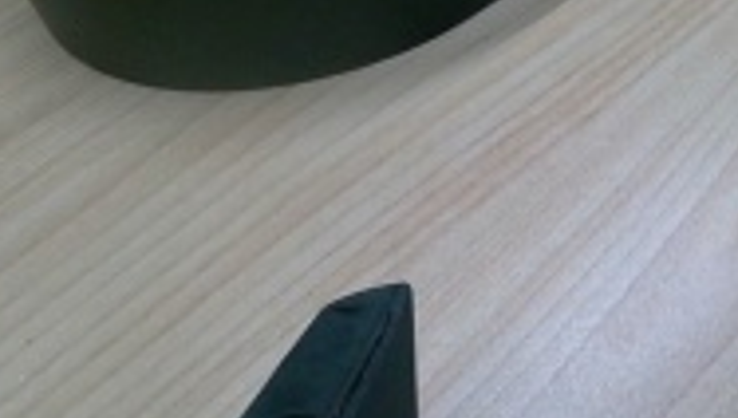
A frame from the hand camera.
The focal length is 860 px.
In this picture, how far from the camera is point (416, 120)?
19.5 cm

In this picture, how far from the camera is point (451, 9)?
21.2 cm

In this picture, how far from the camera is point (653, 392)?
13.3 cm

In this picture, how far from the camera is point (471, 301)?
15.6 cm

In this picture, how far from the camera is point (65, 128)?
22.2 cm

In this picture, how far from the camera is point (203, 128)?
21.0 cm

